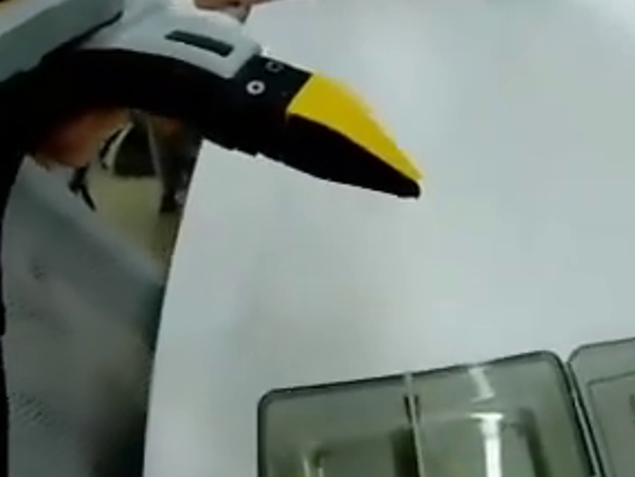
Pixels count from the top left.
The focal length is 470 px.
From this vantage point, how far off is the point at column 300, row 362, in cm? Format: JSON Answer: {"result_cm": 22.9}
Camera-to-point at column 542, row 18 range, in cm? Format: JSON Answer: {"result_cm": 46.5}
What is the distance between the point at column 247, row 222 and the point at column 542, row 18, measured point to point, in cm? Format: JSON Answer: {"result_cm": 42.2}
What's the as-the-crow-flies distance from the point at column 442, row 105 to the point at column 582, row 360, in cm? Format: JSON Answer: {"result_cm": 25.5}
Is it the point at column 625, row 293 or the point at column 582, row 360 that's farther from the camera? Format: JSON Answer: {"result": "point at column 625, row 293"}
